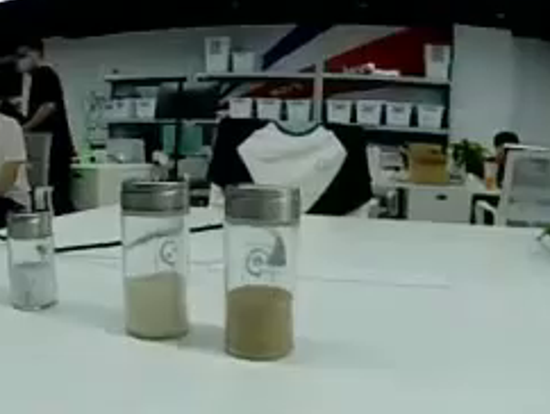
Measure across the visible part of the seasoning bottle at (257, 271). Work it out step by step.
Real span ~ 4.8 cm
Endpoints: (226, 271), (294, 271)
Apparent span = 294 - 226 = 68 px
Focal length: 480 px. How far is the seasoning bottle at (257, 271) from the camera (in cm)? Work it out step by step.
Distance = focal length * real span / apparent span = 480 * 4.8 / 68 = 33.9 cm
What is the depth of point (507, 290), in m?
0.55
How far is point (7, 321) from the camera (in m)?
0.34
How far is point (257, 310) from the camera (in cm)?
32.7
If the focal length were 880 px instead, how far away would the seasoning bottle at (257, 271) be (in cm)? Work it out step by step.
Distance = focal length * real span / apparent span = 880 * 4.8 / 68 = 62.1 cm
